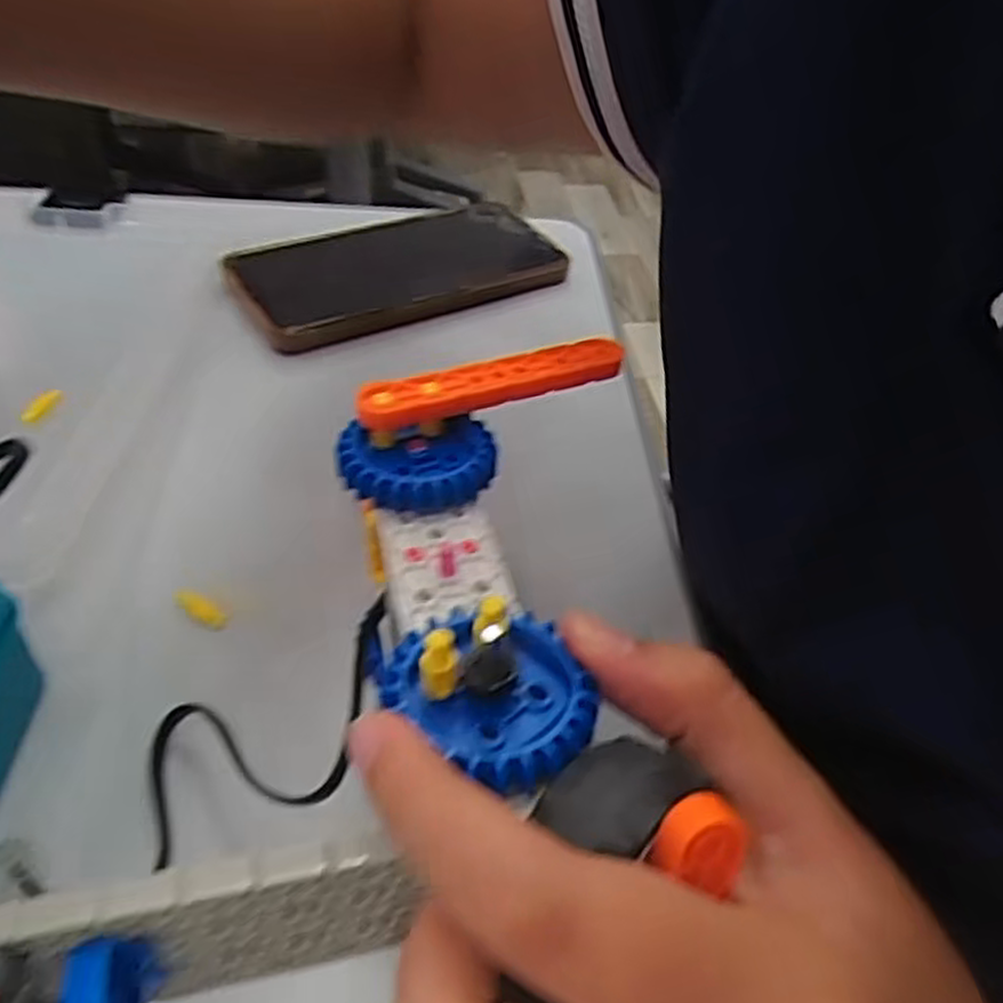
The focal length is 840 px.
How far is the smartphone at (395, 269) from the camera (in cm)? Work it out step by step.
Edge pixels: (243, 308), (556, 244)
Actual size across the line of sight ≈ 15.9 cm
Apparent size = sqrt((556 - 243)^2 + (308 - 244)^2) = 319 px
Distance = focal length * actual size / apparent size = 840 * 15.9 / 319 = 41.9 cm
